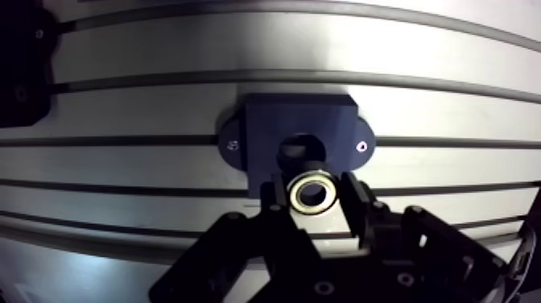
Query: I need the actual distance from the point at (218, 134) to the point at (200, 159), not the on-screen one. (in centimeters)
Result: 3.1 cm
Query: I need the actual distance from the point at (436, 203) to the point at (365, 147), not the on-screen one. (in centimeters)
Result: 11.2 cm
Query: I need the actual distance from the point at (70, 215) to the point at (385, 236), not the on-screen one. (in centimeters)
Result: 30.9 cm
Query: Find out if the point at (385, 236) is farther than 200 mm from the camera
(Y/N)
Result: N
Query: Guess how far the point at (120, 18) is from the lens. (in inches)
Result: 7.8 in
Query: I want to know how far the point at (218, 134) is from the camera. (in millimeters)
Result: 227 mm
